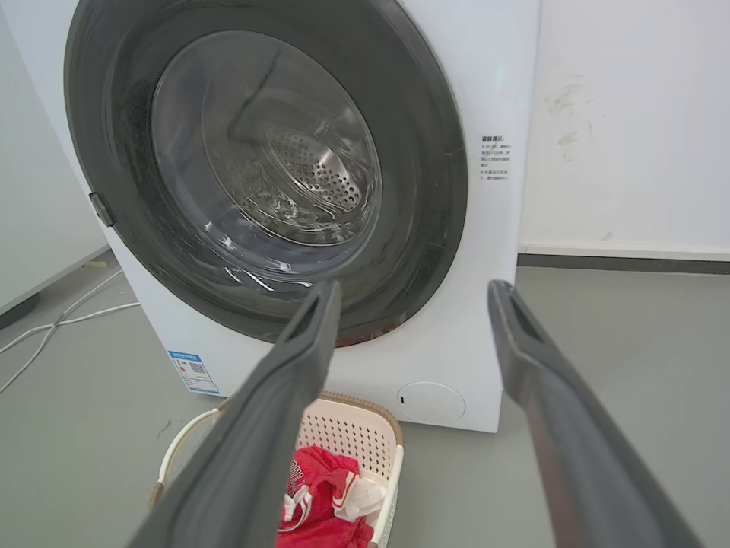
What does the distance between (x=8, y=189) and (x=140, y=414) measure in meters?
0.791

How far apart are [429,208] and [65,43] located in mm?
462

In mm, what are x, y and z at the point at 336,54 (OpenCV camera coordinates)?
(-27, -206, 357)

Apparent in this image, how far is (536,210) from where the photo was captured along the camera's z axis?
982 millimetres

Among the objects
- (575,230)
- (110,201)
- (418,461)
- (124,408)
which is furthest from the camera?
(575,230)

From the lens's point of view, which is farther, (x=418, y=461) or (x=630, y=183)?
(x=630, y=183)

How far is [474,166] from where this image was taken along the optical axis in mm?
393

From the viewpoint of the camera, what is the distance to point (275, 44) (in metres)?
0.395

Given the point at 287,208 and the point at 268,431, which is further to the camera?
the point at 287,208

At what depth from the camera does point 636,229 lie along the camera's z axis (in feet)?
3.045

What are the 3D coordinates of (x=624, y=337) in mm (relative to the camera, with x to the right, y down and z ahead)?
(583, 144, 790)

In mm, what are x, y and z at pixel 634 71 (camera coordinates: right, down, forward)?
(586, -445, 752)

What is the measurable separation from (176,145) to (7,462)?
73.4 cm

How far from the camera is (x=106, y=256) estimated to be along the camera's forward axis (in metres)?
1.506

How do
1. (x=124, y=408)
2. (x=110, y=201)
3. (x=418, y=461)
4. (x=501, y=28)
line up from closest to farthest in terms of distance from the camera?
(x=501, y=28) → (x=110, y=201) → (x=418, y=461) → (x=124, y=408)

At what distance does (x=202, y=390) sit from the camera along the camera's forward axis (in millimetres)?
790

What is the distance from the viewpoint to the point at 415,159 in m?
0.380

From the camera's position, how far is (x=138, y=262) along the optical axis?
24.66 inches

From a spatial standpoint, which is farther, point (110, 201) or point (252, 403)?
point (110, 201)

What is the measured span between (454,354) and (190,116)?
481 mm

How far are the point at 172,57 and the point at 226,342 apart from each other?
0.434 meters

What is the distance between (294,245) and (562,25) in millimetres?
735

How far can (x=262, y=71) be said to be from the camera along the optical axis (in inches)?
16.94
